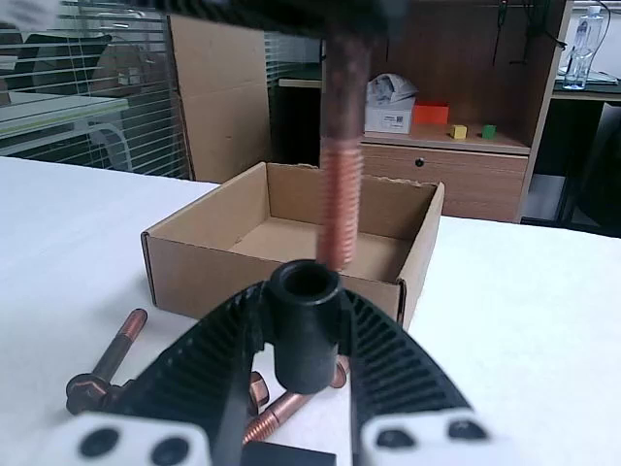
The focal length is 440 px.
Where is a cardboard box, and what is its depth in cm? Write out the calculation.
Position in the image: (389, 116)
Endpoints: (389, 103), (389, 132)
Span in pixels = 132 - 103 = 29 px
True span: about 8.1 cm
Depth = focal length * true span / span in pixels = 440 * 8.1 / 29 = 122.9 cm
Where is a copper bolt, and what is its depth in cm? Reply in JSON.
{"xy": [287, 403], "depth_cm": 19.6}
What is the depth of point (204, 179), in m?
1.300
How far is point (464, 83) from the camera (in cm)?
134.3
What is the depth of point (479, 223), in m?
0.407
